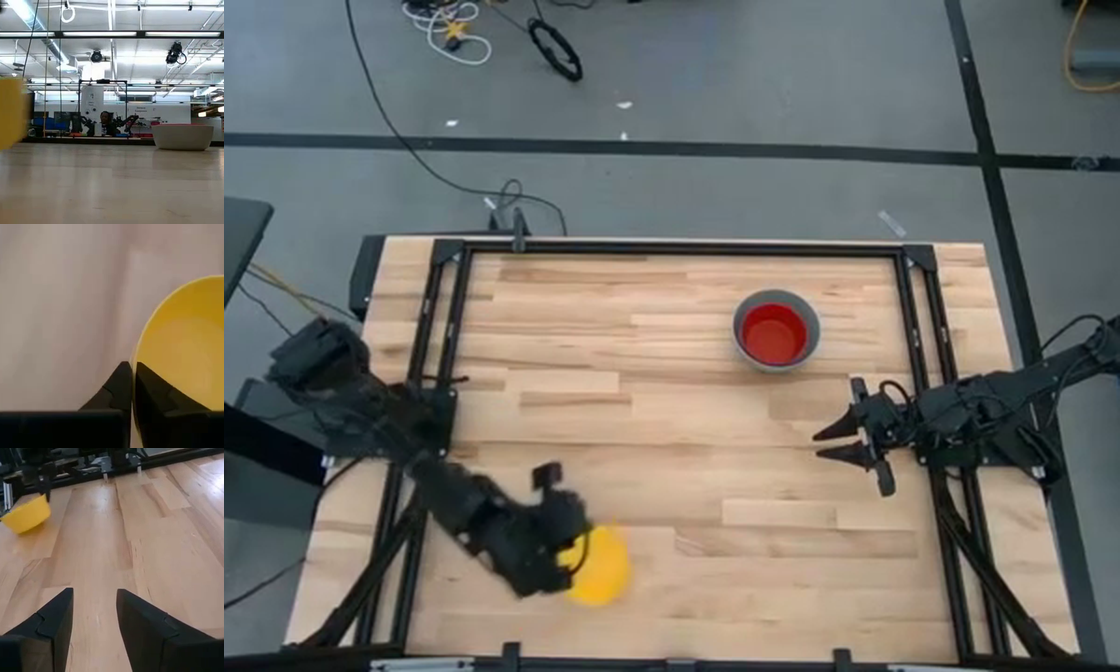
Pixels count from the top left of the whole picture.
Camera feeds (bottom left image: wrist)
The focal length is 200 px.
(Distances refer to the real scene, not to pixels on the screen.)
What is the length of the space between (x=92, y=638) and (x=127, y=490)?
44.3 centimetres

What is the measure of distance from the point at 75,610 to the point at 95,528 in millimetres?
212

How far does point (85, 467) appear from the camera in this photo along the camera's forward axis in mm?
739

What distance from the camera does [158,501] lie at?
1.550 feet

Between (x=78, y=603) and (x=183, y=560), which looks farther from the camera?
(x=183, y=560)

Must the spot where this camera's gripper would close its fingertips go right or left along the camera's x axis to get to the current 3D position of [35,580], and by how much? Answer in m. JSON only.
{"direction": "left", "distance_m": 0.116}

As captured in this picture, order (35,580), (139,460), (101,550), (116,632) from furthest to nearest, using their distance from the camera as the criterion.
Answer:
1. (139,460)
2. (101,550)
3. (35,580)
4. (116,632)

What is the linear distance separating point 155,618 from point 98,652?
15.7 cm

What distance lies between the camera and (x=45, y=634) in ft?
0.186

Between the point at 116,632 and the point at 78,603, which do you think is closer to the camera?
the point at 116,632

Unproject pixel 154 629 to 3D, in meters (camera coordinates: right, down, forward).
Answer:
(0.013, 0.023, 0.068)

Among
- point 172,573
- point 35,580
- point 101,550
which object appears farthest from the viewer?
point 101,550

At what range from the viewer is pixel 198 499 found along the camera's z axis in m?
0.448

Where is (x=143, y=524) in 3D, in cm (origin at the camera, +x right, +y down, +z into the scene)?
(5.9, -6.9, 40.2)

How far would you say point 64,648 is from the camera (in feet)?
0.249

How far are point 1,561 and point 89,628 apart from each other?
0.824 feet

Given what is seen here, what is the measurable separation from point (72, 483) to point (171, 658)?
0.716 m

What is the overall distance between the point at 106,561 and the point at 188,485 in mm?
324

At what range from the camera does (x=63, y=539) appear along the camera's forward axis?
15.88 inches

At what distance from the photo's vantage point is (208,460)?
63.7 centimetres

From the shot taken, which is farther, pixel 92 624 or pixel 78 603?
pixel 78 603

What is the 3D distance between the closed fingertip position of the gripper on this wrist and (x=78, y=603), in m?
0.164

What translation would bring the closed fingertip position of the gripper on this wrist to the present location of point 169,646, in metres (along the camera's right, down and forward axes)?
(0.023, 0.005, -0.049)

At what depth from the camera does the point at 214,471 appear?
1.843 feet

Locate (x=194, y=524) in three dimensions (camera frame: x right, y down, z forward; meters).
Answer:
(0.141, -0.062, 0.377)

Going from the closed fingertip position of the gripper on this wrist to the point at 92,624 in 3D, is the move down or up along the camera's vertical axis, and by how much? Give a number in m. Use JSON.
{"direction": "down", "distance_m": 0.057}

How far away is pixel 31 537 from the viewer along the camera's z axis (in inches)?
17.05
